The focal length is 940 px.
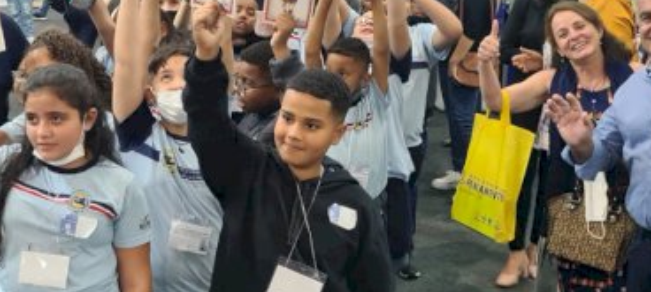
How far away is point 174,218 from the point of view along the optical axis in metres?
2.54

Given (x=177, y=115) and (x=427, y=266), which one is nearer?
(x=177, y=115)

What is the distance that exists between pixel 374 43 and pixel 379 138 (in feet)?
1.11

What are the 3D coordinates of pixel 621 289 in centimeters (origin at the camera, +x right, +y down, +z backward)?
(101, 49, -337)

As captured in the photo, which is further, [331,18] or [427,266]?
[427,266]

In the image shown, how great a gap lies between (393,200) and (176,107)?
145 centimetres

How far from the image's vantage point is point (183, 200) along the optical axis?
8.35 feet

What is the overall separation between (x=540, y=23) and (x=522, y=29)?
0.09 metres

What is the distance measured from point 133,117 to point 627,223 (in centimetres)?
176

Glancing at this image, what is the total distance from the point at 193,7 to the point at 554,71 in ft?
6.08

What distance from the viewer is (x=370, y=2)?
10.3 ft

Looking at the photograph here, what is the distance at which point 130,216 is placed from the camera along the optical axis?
91.1 inches

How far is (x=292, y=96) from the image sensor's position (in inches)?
87.3

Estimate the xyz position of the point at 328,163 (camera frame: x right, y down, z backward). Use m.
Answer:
(0.00, 0.04, -2.31)

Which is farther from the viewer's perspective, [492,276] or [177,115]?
[492,276]

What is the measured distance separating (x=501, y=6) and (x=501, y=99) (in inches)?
156

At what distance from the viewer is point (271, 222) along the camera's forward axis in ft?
7.29

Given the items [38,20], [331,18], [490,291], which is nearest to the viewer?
[331,18]

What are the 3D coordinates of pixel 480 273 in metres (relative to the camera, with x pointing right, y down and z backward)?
(0.81, 0.67, -5.09)

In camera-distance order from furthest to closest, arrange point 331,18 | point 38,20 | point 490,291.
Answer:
point 38,20 → point 490,291 → point 331,18

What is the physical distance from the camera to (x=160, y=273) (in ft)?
8.42

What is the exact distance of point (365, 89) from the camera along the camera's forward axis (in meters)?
3.33

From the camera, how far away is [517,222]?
194 inches
